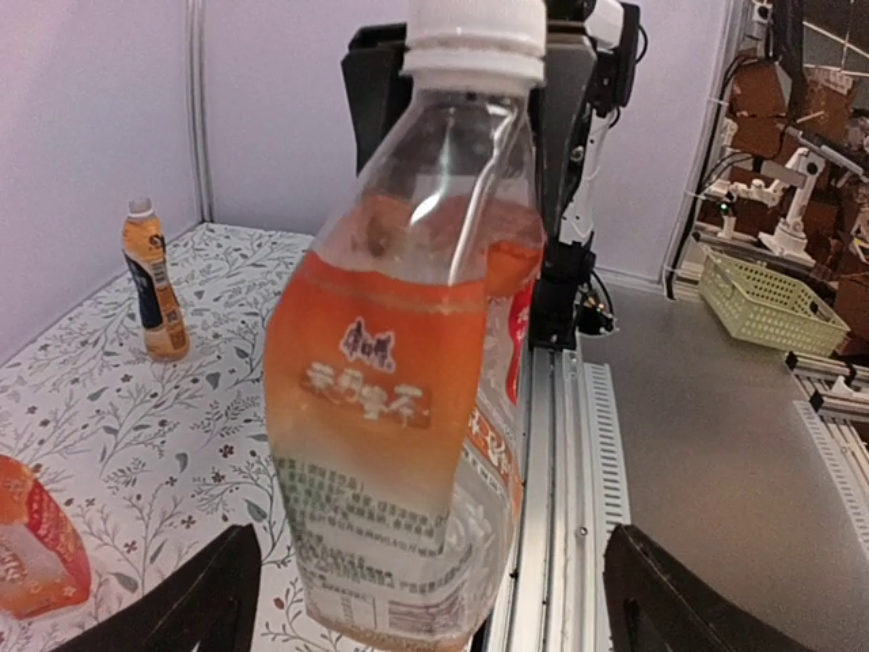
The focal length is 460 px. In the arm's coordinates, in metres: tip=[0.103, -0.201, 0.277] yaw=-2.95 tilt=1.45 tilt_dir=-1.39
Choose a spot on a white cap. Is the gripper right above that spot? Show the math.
White cap: pixel (490, 37)
Going straight down, the gripper lands at: (431, 554)
Error right in the picture ≈ 0.001 m
Error up in the picture ≈ 0.048 m
Picture right, in the arm's axes = (cos(yaw), sin(yaw)) = (cos(-2.95), sin(-2.95)) = (-0.982, -0.190)
Picture up, in the arm's axes = (-sin(yaw), cos(yaw)) = (0.190, -0.982)
Move = error right × picture right + error up × picture up = 0.001 × (-0.982, -0.190) + 0.048 × (0.190, -0.982) = (0.008, -0.047) m
Goal = tip + move = (0.103, -0.201) + (0.008, -0.047) = (0.111, -0.248) m
Distance to move = √(0.008² + (-0.047)²) = 0.048 m
Lined up (within 0.02 m)? 0.048 ≥ 0.02, so no
